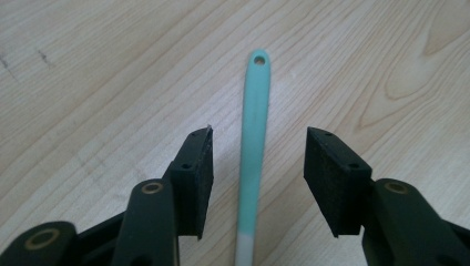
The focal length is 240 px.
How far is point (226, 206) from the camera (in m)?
0.138
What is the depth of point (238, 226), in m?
0.132
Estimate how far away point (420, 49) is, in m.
0.160
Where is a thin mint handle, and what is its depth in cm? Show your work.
Location: (256, 78)
Opposite edges: (241, 157), (262, 158)
Span in the image = sqrt((262 - 241)^2 + (158 - 157)^2) = 21 px
Physical span: about 1.2 cm
Depth = focal length * physical span / span in the image = 240 * 1.2 / 21 = 13.7 cm
